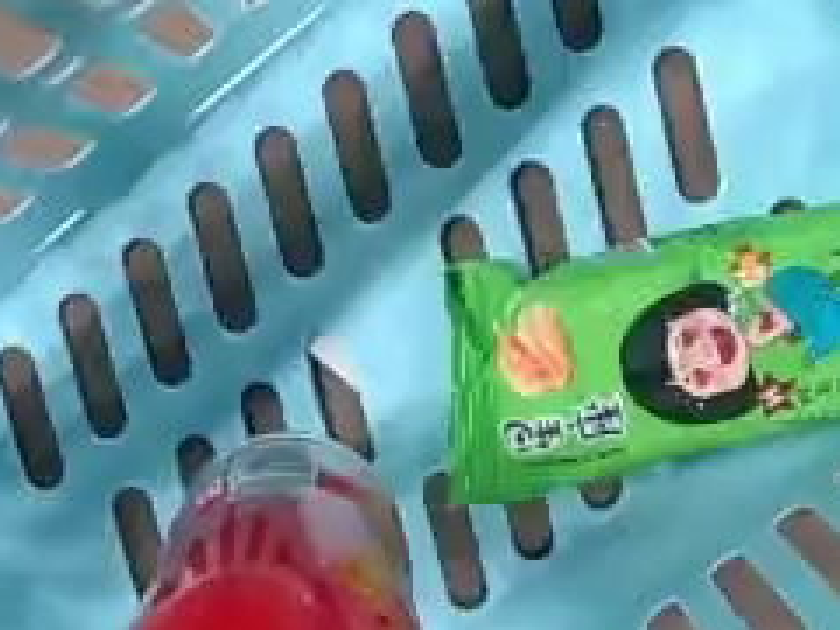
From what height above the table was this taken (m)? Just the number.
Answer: 0.346
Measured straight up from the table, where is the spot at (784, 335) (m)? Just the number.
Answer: 0.037
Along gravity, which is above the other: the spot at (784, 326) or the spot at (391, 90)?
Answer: spot at (784, 326)
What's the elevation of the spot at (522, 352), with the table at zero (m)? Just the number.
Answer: 0.035
